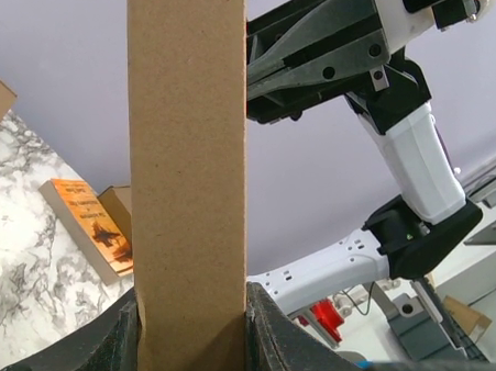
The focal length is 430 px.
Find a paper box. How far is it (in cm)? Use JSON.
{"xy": [185, 12], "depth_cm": 10.6}
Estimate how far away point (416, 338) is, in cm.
275.2
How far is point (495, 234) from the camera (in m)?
0.808
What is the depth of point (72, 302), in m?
0.532
